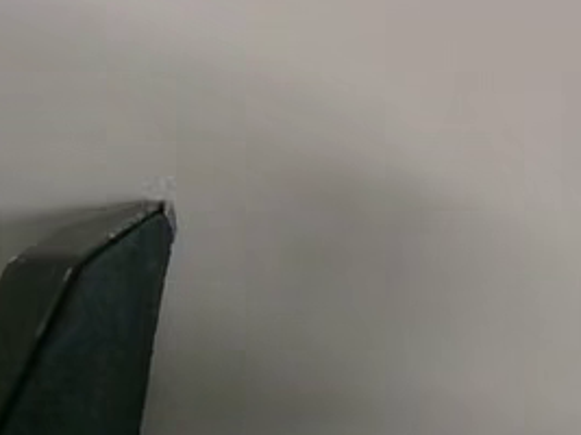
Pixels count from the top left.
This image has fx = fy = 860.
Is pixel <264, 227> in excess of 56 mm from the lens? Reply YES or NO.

YES

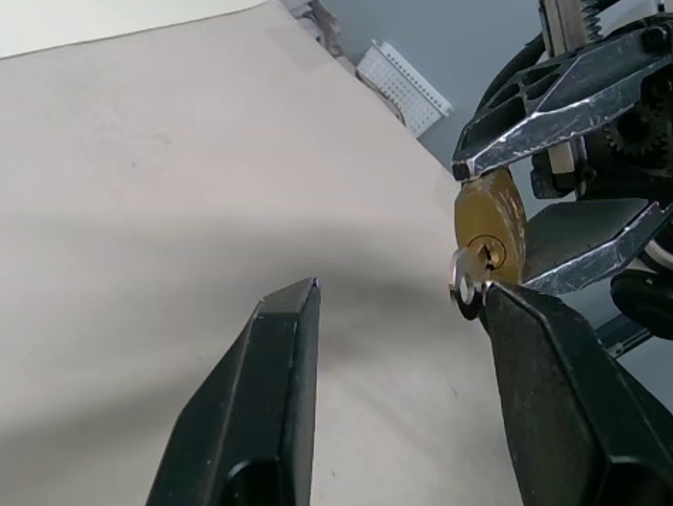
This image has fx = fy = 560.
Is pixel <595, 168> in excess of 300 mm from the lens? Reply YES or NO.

NO

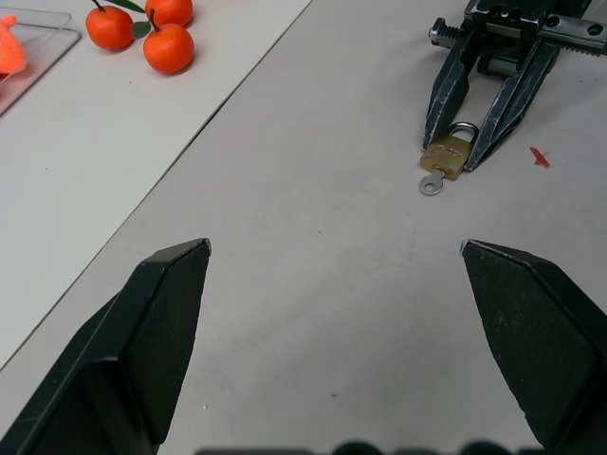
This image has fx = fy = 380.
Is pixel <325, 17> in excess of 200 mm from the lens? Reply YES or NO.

YES

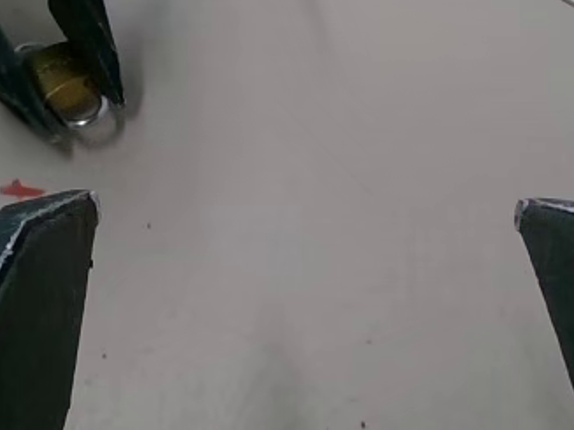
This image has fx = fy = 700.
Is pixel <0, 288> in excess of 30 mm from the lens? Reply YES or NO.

YES

